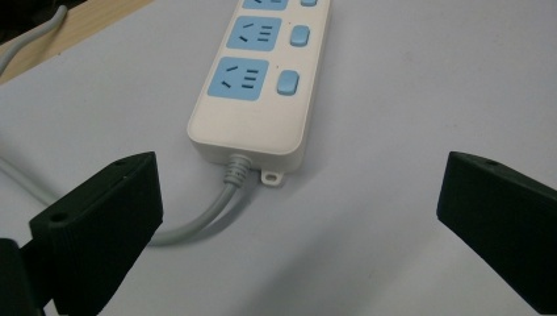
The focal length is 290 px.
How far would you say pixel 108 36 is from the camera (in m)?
0.261

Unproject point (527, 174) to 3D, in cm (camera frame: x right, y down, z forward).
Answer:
(14.9, 1.0, 16.8)

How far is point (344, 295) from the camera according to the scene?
5.82 inches

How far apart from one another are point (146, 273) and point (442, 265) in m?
0.163

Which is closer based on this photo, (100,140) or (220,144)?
(220,144)

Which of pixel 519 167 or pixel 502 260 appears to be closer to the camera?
pixel 502 260

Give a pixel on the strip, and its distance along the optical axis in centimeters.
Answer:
[259,84], 18.0 centimeters

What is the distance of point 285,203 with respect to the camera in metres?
0.174

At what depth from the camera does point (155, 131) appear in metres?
0.207

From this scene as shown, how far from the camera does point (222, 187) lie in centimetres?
18.2

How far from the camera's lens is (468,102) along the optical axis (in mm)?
195

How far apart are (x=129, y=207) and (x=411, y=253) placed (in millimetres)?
143

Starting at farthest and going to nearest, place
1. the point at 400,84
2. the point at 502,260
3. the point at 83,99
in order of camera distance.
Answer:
the point at 83,99 > the point at 400,84 > the point at 502,260

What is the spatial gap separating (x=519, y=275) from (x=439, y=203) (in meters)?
0.028

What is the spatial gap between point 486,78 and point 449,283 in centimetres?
14.8

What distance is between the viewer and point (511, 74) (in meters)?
0.202

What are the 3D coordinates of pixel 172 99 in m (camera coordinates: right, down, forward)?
(-0.081, -0.045, 0.219)

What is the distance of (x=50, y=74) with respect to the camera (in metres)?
0.245

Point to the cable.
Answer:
[217, 203]
